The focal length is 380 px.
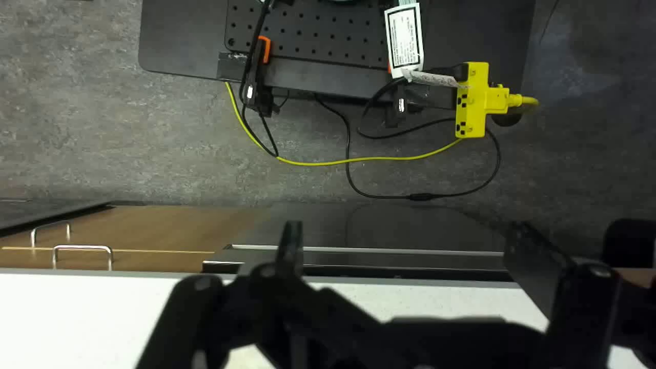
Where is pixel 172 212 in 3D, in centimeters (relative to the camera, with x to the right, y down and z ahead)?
(-51.6, 9.2, 123.8)

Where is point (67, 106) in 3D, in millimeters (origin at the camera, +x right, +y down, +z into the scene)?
(-1022, -308, 1473)

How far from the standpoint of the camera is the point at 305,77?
553 millimetres

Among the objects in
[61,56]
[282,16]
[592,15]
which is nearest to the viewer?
[282,16]

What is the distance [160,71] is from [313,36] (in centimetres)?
23.6

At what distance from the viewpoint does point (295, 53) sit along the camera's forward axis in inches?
21.39

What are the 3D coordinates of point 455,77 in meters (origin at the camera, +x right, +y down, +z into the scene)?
(0.170, -0.145, 0.505)

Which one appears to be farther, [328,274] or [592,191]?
[592,191]

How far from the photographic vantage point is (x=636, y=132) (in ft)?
4.260

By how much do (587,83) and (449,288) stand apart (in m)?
1.148

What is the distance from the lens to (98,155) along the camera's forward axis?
4.863 feet

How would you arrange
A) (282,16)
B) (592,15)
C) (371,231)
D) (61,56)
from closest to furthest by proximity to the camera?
(282,16)
(371,231)
(592,15)
(61,56)

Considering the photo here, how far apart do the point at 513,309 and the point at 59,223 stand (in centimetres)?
112.5

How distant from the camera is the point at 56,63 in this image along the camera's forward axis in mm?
1457

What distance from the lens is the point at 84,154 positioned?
4.878 ft

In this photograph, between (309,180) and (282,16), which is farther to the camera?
(309,180)

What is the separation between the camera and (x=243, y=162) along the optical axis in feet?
4.695

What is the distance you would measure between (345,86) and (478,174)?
3.122 feet

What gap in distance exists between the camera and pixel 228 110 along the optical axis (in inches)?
55.98

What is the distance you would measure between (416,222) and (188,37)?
68.5 centimetres

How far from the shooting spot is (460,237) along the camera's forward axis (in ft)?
2.614

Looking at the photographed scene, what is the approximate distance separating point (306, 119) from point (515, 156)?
75.8 cm
